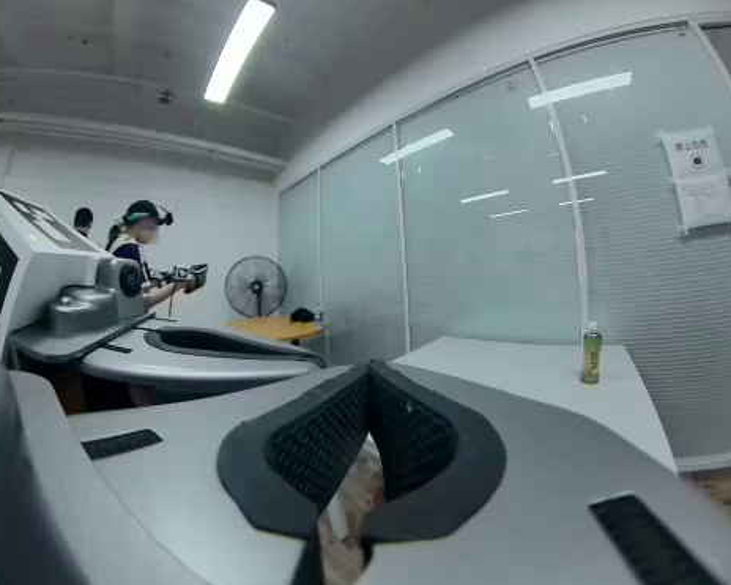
Query: The surface at (243, 219): how much farther than the surface at (476, 213)? Give it in metres. Answer in JSON.
Result: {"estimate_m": 1.57}
Query: How far does the surface at (319, 235) lie from the point of view of this shot? Give it in metres. Answer in JSON.
Result: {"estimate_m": 2.36}
Query: What's the distance from my viewpoint to the surface at (378, 174)? Give it in metres. Answer in JSON.
Result: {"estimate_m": 1.75}
Query: Camera-to-surface at (323, 205) range? Give it in metres. Answer in JSON.
Result: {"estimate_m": 2.28}
Query: Estimate the camera's range to the surface at (553, 160). Give it in metres. Answer in JSON.
Result: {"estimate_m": 0.92}
Query: What depth would a depth sensor at the camera report for the surface at (315, 190)? Give it in metres. Answer in JSON.
Result: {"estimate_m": 2.38}
